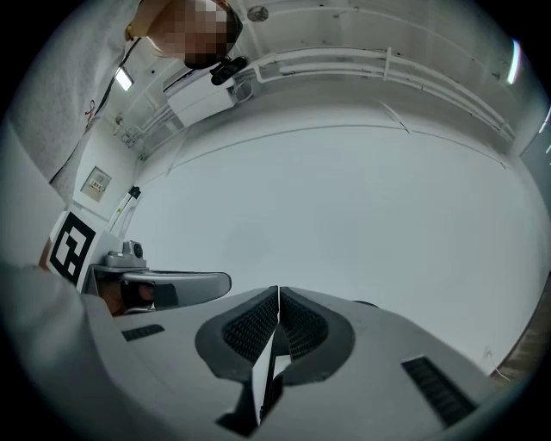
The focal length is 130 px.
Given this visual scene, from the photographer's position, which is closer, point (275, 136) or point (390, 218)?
point (390, 218)

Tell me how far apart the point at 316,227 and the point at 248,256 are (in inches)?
13.45

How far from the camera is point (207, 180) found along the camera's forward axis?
2.978ft

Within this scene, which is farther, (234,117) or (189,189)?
(234,117)

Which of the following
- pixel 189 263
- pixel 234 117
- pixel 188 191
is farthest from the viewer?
pixel 234 117

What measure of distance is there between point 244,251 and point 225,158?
809 millimetres

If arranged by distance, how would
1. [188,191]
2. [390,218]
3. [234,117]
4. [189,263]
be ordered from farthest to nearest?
[234,117] → [188,191] → [189,263] → [390,218]

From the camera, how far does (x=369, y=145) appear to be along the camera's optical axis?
696mm

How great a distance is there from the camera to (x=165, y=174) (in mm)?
1216

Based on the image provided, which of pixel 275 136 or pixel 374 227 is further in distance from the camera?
pixel 275 136

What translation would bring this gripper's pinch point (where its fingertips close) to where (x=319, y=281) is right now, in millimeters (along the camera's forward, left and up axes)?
(375, -178, -191)

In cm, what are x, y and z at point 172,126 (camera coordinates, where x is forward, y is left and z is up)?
(150.0, 170.9, 154.2)

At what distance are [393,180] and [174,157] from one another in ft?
7.267

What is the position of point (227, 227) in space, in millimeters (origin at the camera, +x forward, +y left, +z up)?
(686, 271, -40)

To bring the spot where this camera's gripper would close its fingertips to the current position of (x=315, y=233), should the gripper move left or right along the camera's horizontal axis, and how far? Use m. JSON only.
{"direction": "right", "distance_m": 0.177}

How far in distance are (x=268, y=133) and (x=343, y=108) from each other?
0.799m

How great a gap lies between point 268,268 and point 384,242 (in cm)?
52.6

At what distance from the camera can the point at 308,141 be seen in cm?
82.3

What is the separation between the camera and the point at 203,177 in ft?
3.098

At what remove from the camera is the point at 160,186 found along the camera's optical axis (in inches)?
44.85

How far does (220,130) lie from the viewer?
126.1 cm

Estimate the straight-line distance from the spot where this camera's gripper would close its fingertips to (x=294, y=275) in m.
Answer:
0.451

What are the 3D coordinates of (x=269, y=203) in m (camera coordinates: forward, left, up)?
(0.683, 0.039, 0.089)

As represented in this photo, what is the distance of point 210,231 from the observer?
0.706 m

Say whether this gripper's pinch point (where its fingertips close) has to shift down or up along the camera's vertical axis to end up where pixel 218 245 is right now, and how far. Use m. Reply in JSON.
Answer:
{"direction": "down", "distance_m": 0.079}

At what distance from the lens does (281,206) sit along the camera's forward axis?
661 mm

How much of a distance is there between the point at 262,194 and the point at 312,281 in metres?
0.512
